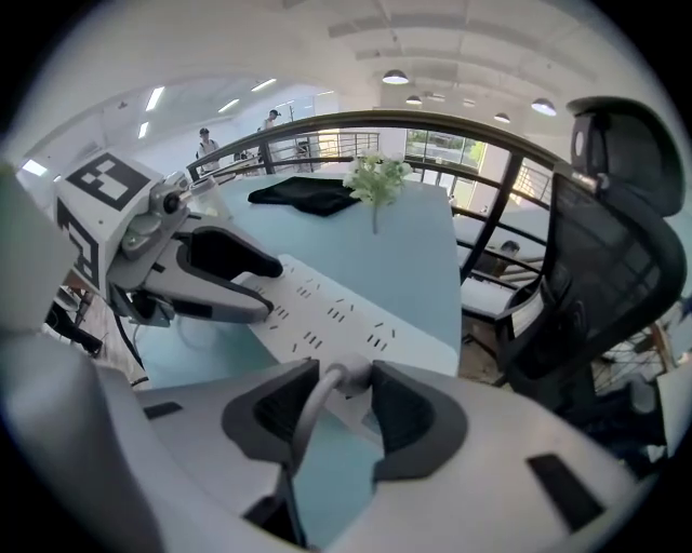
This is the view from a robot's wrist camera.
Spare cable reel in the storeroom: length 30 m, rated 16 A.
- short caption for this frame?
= Robot grippers handling a white power strip
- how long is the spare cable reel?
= The spare cable reel is 30 m long.
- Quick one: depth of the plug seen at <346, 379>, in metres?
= 0.096
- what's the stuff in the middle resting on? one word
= Table
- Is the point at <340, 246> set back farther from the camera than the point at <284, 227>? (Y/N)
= N.
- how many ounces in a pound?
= There are 16 ounces in a pound.
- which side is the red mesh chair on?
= Right side, but it's black.
